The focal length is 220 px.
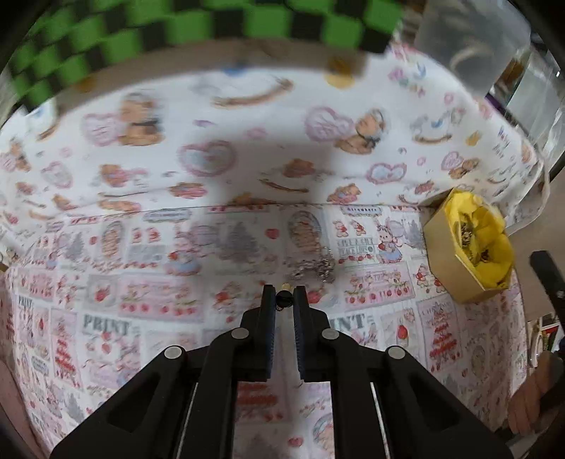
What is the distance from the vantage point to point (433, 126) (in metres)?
0.108

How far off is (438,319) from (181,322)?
216 mm

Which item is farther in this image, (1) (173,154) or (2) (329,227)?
(2) (329,227)

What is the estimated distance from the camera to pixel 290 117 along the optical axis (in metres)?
0.104

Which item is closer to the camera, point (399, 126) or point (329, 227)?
point (399, 126)

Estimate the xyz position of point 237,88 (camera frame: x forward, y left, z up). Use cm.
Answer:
(8.4, 2.1, 7.0)

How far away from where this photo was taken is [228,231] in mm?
169

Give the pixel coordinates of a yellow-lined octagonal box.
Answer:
(468, 247)

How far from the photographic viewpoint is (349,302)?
0.155 metres

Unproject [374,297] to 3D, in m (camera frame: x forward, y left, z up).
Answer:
(0.157, -0.074, -0.050)

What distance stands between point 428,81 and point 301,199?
0.444 ft

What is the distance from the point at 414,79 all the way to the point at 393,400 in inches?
5.73

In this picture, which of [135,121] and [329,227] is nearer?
[135,121]

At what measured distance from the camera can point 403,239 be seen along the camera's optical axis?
0.615ft

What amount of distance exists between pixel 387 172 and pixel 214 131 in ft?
0.426

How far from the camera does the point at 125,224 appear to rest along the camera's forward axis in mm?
159

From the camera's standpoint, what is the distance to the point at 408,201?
19.6 centimetres

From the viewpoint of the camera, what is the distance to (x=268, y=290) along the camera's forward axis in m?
0.113
